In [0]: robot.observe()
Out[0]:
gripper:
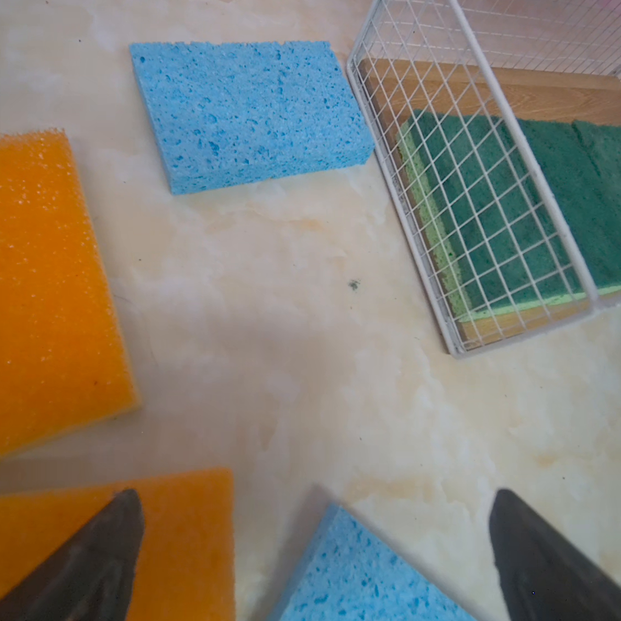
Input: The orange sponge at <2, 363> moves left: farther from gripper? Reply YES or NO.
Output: YES
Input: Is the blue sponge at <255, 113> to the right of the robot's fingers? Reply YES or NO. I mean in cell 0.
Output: NO
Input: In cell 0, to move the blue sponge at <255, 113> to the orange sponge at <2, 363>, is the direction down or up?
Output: Down
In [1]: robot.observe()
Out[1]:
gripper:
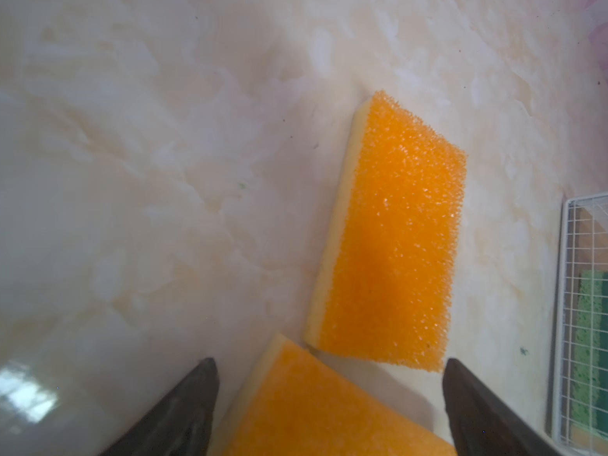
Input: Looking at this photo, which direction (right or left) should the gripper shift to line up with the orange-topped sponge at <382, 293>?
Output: Right
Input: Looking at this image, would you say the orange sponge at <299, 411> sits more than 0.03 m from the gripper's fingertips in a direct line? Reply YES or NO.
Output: NO
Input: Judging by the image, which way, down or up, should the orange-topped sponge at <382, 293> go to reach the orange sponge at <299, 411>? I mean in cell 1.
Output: Down
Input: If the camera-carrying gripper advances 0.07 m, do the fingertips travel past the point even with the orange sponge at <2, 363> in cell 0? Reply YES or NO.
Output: YES
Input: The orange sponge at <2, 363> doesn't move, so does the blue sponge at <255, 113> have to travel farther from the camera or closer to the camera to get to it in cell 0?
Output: Closer
